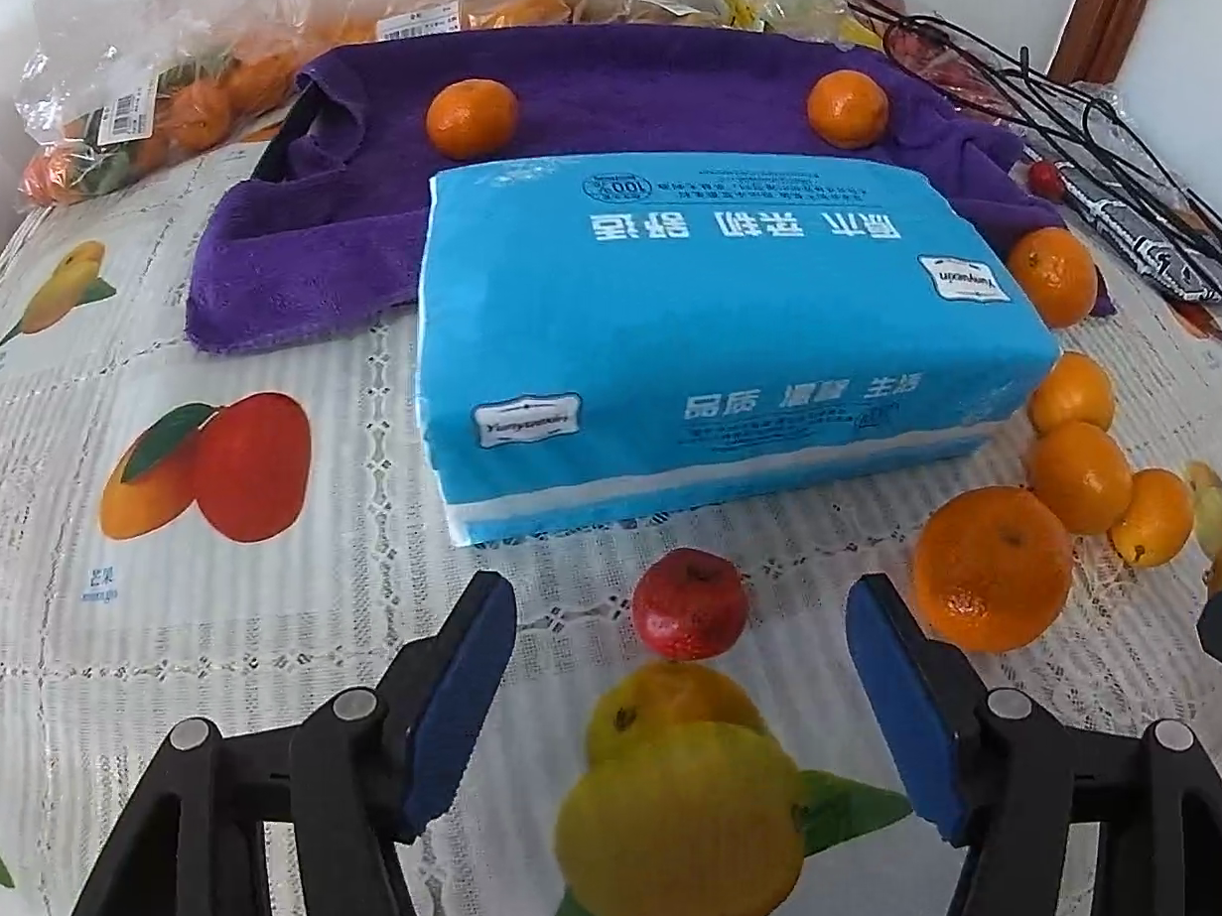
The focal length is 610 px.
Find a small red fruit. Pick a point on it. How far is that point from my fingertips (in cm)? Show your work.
Where the fingertips would meet: at (681, 586), depth ≈ 13.1 cm
Small red fruit: at (691, 603), depth ≈ 12.2 cm
Forward = object depth - fingertip depth = 12.2 - 13.1 = -0.9 cm
Right of the fingertips ≈ 0.2 cm
Down from the fingertips ≈ 0.2 cm
Total distance = √(forward² + right² + down²) = √((-0.9)² + 0.2² + 0.2²) = 0.9 cm
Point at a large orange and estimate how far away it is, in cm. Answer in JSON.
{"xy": [993, 567], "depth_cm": 12.5}
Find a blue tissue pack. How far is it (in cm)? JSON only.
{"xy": [721, 322], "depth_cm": 11.8}
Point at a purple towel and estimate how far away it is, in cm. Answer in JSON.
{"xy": [632, 104], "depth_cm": 29.5}
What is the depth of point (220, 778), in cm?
5.3
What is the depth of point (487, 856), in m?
0.098
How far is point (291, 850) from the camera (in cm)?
8.8
